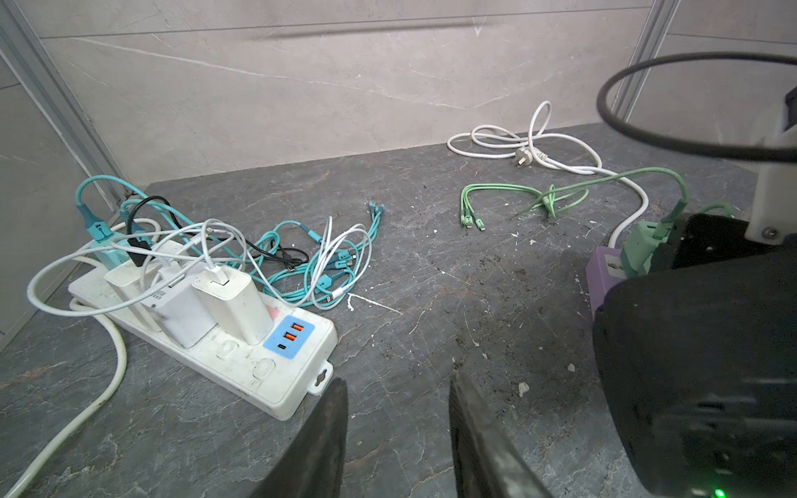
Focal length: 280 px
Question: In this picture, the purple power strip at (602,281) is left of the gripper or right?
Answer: right

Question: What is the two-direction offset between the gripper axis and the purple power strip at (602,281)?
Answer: right by 21.4 cm, down by 8.1 cm

